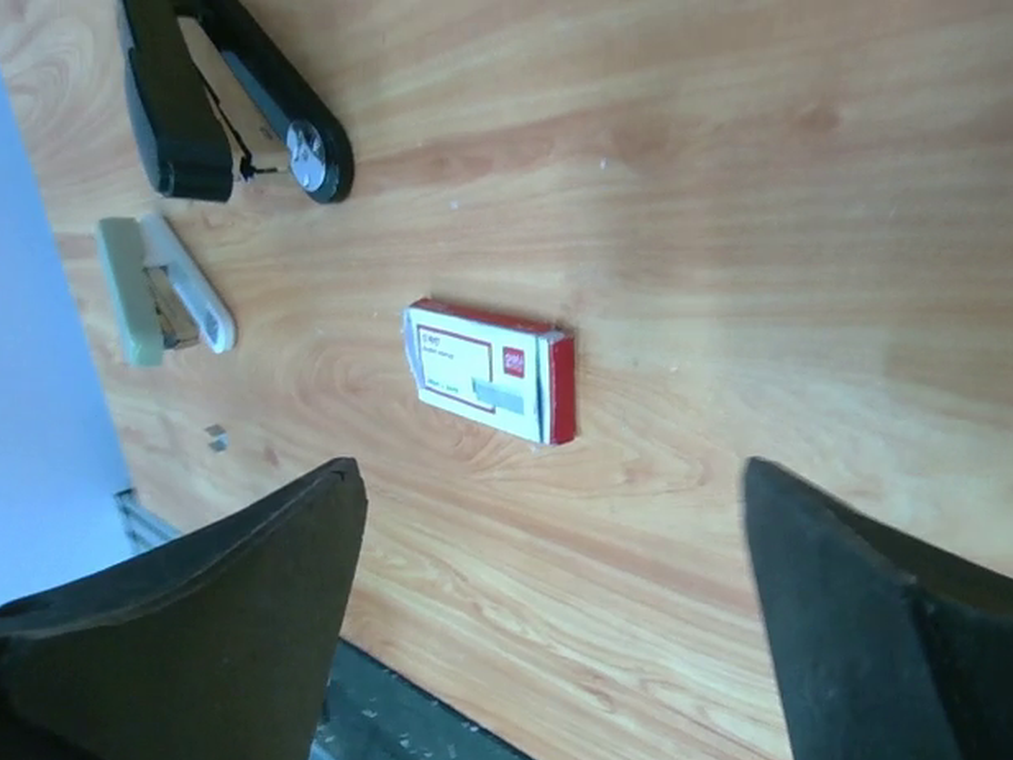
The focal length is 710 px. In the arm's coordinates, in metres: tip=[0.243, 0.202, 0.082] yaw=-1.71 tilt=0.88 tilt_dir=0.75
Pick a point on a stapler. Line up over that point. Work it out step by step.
Stapler: pixel (219, 91)
Where the gripper would land: (712, 382)
Offset right in the image ≈ -0.209 m
Offset up in the image ≈ 0.083 m
Image right, in the arm's axes = (cos(yaw), sin(yaw)) = (cos(-1.71), sin(-1.71)) = (-0.139, -0.990)
Image up, in the arm's axes = (-sin(yaw), cos(yaw)) = (0.990, -0.139)
Move = offset right · image right + offset up · image up = -0.209 · (-0.139, -0.990) + 0.083 · (0.990, -0.139) = (0.111, 0.195) m
Target = tip + move = (0.243, 0.202) + (0.111, 0.195) = (0.354, 0.397) m
Length of the move = √(0.111² + 0.195²) = 0.224 m
Already lined up (within 0.02 m)? 0.224 ≥ 0.02, so no
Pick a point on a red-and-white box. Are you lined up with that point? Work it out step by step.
Red-and-white box: pixel (490, 360)
Where the gripper would land: (712, 382)
Offset right in the image ≈ -0.079 m
Offset up in the image ≈ -0.008 m, after correcting for the viewing angle (in raw pixels, the point is above the landing spot)
Image right, in the arm's axes = (cos(yaw), sin(yaw)) = (cos(-1.71), sin(-1.71)) = (-0.139, -0.990)
Image up, in the arm's axes = (-sin(yaw), cos(yaw)) = (0.990, -0.139)
Move = offset right · image right + offset up · image up = -0.079 · (-0.139, -0.990) + (-0.008) · (0.990, -0.139) = (0.003, 0.079) m
Target = tip + move = (0.243, 0.202) + (0.003, 0.079) = (0.246, 0.281) m
Length of the move = √(0.003² + 0.079²) = 0.079 m
Lined up (within 0.02 m)? 0.079 ≥ 0.02, so no
